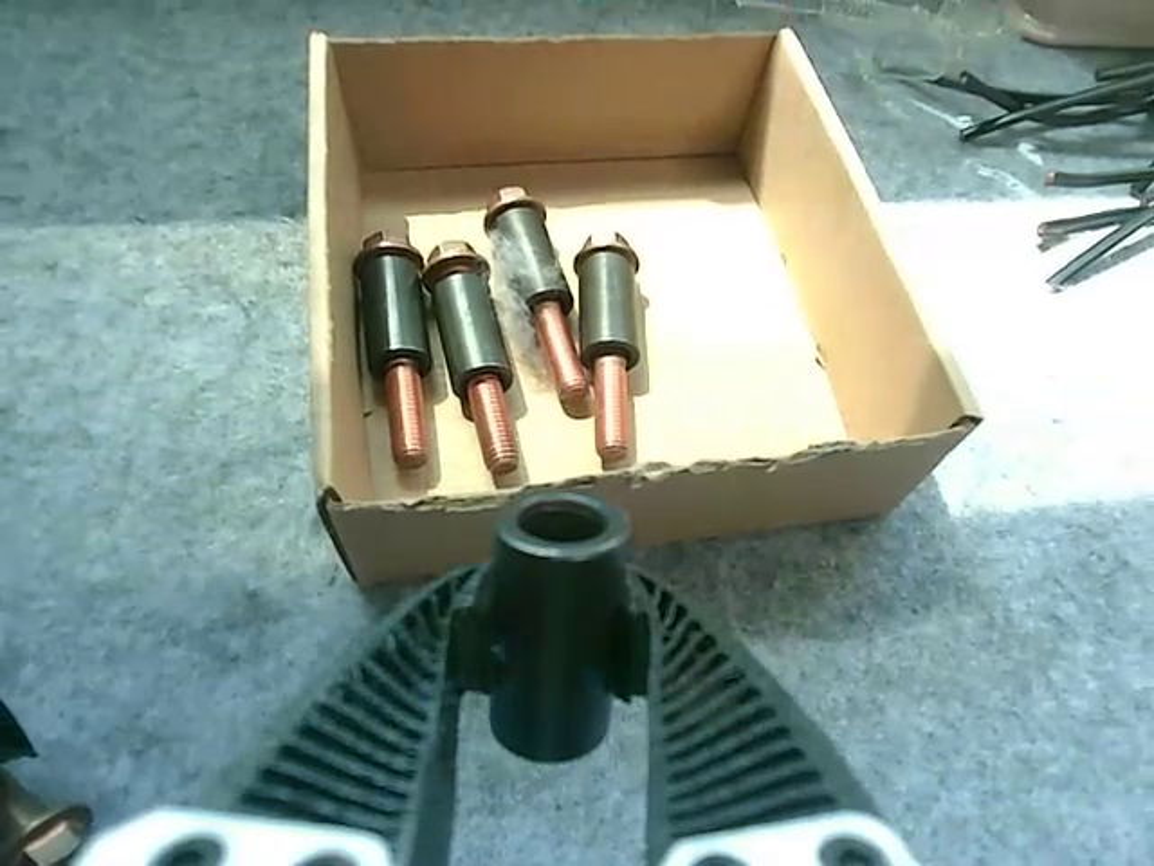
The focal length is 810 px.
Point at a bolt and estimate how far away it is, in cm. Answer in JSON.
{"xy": [386, 269], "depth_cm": 23.8}
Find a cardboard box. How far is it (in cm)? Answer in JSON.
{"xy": [799, 401], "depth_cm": 25.2}
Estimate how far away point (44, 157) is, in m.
0.271
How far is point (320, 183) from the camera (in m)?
0.205
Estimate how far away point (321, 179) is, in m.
0.206
